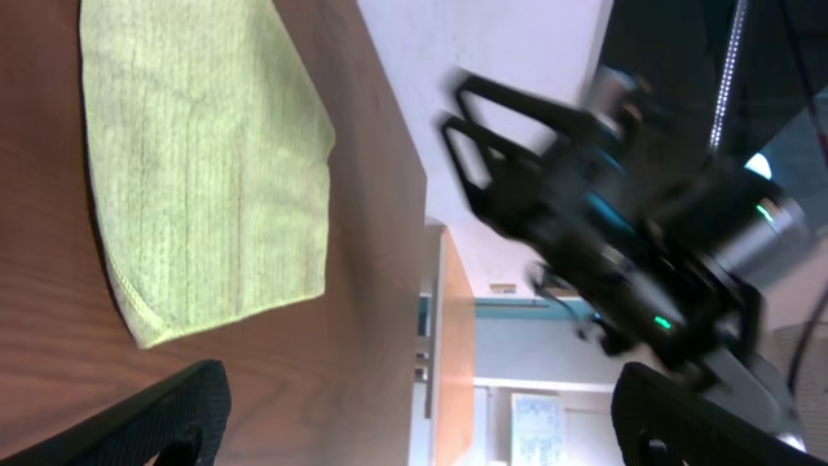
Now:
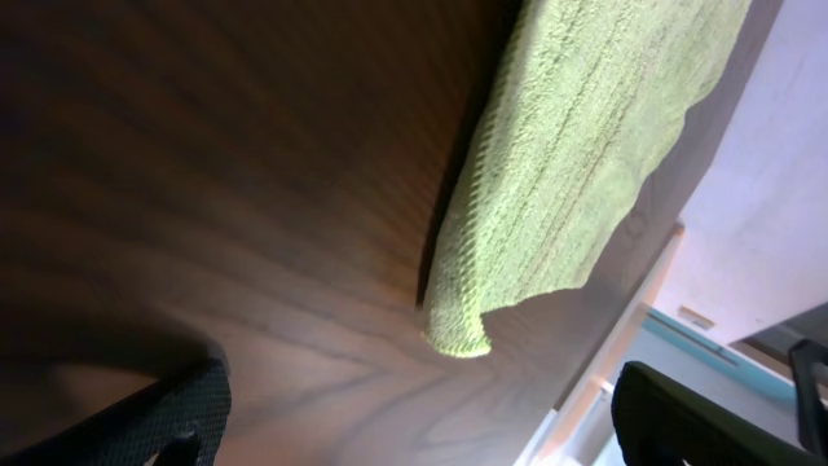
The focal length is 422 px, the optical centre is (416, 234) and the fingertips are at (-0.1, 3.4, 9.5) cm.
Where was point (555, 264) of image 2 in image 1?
[267, 283]
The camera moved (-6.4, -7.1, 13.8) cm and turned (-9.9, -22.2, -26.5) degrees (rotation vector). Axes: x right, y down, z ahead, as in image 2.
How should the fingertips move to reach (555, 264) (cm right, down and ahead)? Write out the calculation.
Same point in image 1: (267, 283)
Lens distortion: small
Corrected for the turn = (267, 283) rotated by (9.9, 22.2, 26.5) degrees = (441, 179)
Shift in x = 441 − 555 = -114 px
Pixels from centre = 441 − 416 = 25 px
Depth = (focal length × move right − pixels from centre × move ahead) ÷ shift = (422 × (-6.4) − 25 × 13.8) ÷ (-114) = (-2700.8 − 345) ÷ (-114) = -3045.8 ÷ (-114) = 26.7 cm
Right of the camera = (x − centre x) × depth ÷ focal length = (555 − 416) × 26.7 ÷ 422 = 8.8 cm
Down from the camera = (y − centre y) × depth ÷ focal length = (264 − 234) × 26.7 ÷ 422 = 1.9 cm
From the fingertips = (right, down, depth) − fingertips = (8.8, 1.9, 26.7) − (-0.1, 3.4, 9.5) = (8.9, -1.5, 17.2) cm
Would the fingertips close on that exact spot? no
